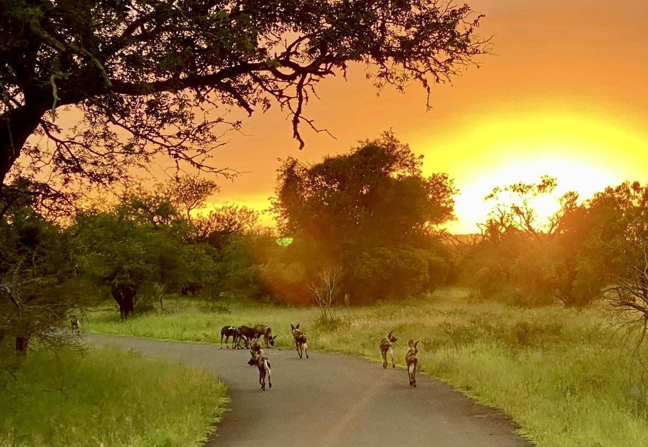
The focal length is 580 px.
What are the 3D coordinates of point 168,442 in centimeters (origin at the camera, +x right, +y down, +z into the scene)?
(-243, 342, 900)

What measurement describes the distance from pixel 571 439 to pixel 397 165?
44799 millimetres

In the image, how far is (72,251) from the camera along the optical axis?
17031 mm

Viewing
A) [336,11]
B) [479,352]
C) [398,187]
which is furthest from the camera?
[398,187]

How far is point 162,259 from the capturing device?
146 ft

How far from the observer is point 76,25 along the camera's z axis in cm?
976

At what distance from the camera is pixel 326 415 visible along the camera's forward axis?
35.9ft

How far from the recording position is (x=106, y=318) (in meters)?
43.7

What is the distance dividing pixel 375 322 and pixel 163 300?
34.3 meters

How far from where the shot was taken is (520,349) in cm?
1781

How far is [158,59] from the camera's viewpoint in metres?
10.7

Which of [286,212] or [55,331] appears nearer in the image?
[55,331]

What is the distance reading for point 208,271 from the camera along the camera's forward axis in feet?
172

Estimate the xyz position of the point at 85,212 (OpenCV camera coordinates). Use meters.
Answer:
(-6.29, -0.30, 15.20)

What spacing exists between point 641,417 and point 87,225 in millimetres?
14006

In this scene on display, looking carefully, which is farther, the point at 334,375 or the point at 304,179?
the point at 304,179

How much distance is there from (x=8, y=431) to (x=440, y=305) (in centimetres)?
3383

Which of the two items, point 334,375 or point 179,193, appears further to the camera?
point 179,193

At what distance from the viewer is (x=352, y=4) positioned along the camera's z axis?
1155 centimetres

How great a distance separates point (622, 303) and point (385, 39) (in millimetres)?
7264

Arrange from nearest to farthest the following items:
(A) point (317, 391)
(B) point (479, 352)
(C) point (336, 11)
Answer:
(C) point (336, 11) → (A) point (317, 391) → (B) point (479, 352)

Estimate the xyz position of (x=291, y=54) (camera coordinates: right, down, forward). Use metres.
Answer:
(-0.70, -3.60, 12.30)

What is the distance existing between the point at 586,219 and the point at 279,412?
3353cm
